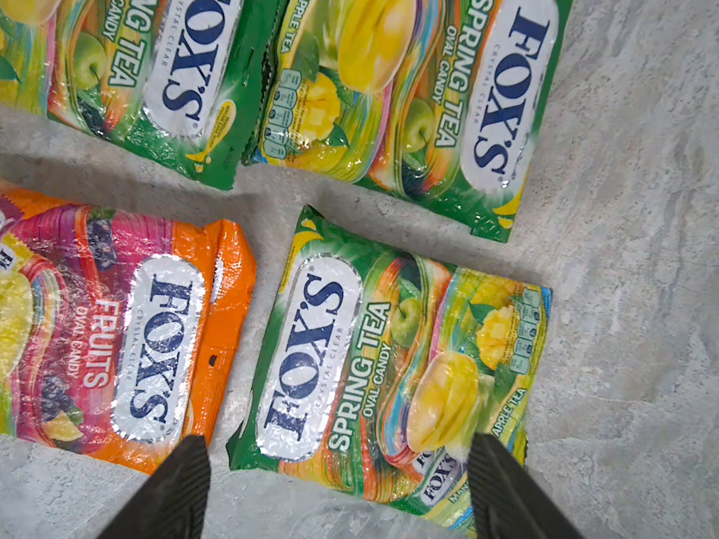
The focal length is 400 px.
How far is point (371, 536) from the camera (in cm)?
24.0
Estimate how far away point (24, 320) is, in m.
0.192
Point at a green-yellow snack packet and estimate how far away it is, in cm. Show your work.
Location: (402, 341)
Edges: (265, 335), (524, 418)
Apparent span = sqrt((524 - 265)^2 + (418 - 335)^2) = 272 px
True span ≈ 14.5 cm
Distance = focal length * true span / apparent span = 400 * 14.5 / 272 = 21.3 cm
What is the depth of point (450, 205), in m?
0.211
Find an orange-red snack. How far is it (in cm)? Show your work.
Location: (73, 311)
Edges: (44, 444), (83, 204)
Apparent span = sqrt((83 - 44)^2 + (444 - 204)^2) = 243 px
True span ≈ 11.6 cm
Distance = focal length * true span / apparent span = 400 * 11.6 / 243 = 19.1 cm
